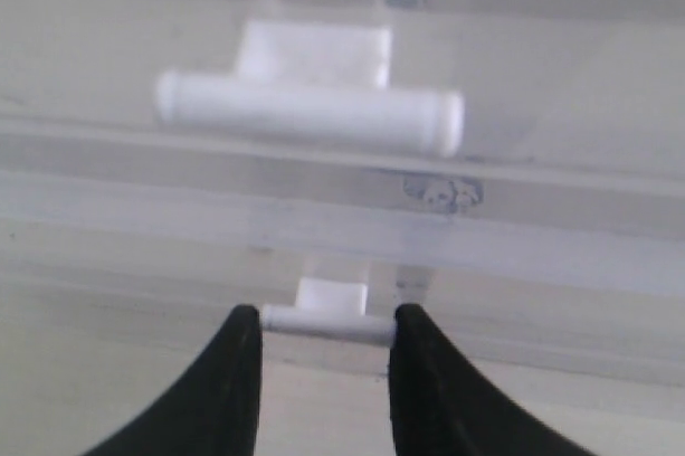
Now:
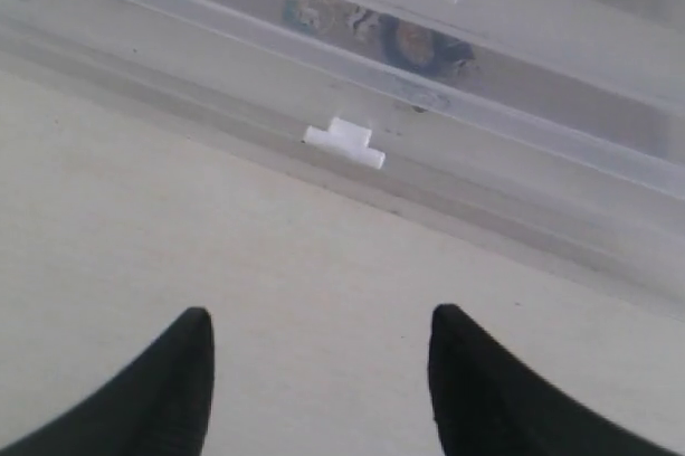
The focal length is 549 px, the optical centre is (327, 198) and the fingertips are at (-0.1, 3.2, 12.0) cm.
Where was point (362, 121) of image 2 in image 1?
[348, 276]
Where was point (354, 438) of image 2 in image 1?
out of view
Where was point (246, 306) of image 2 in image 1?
out of view
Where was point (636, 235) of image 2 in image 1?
out of view
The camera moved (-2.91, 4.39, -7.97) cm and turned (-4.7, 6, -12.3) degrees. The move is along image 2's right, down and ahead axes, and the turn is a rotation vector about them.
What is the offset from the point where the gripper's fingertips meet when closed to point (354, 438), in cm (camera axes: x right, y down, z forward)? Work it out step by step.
Same point in image 1: out of view, so can't triangulate
Estimated depth ≈ 18.9 cm
Right of the camera = (x - centre x) * depth / focal length = (354 - 327) * 18.9 / 549 = 0.9 cm
Down from the camera = (y - centre y) * depth / focal length = (438 - 198) * 18.9 / 549 = 8.3 cm
From the fingertips = (right, down, depth) - fingertips = (0.9, 8.3, 18.9) - (-0.1, 3.2, 12.0) = (1.0, 5.1, 6.9) cm
Would the fingertips close on that exact spot? no
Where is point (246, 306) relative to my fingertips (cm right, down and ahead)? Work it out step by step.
Same point in image 1: out of view, so can't triangulate
Estimated depth ≈ 20.5 cm
Right of the camera = (x - centre x) * depth / focal length = (246 - 327) * 20.5 / 549 = -3.0 cm
Down from the camera = (y - centre y) * depth / focal length = (306 - 198) * 20.5 / 549 = 4.0 cm
From the fingertips = (right, down, depth) - fingertips = (-3.0, 4.0, 20.5) - (-0.1, 3.2, 12.0) = (-2.9, 0.8, 8.5) cm
Would the fingertips close on that exact spot? no
